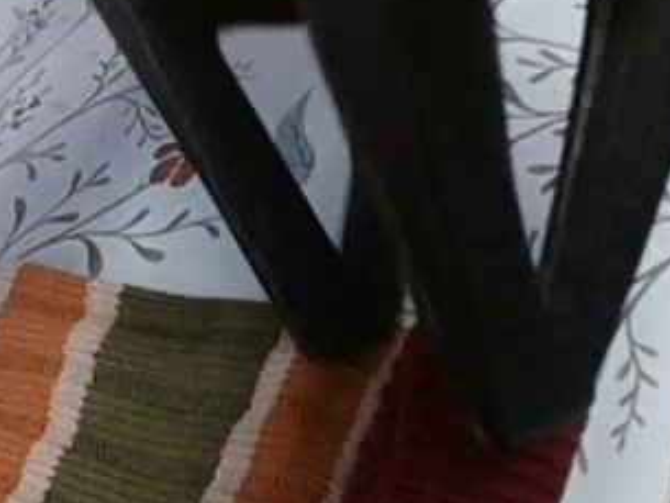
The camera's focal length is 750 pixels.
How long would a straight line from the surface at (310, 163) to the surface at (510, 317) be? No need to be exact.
0.10 meters
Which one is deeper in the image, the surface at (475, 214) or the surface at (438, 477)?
The surface at (438, 477)
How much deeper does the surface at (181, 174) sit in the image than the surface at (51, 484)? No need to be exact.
0.06 meters
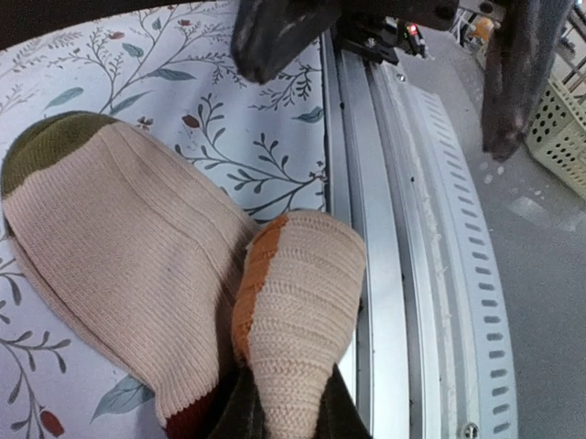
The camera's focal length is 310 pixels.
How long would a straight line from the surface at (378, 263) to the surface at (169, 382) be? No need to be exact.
0.11 meters
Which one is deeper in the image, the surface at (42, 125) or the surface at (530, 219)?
The surface at (530, 219)
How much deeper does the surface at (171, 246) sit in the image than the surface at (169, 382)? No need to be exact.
0.02 meters
